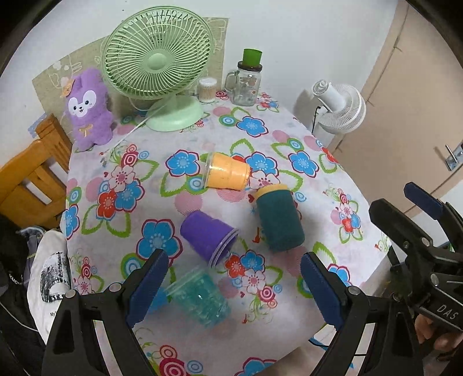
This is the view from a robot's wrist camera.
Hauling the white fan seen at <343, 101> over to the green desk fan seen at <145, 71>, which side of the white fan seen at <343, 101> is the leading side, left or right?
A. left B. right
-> A.
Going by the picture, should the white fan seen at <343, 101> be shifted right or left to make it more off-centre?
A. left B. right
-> B.
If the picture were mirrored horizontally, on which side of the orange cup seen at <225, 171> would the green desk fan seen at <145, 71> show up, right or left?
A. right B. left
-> A.
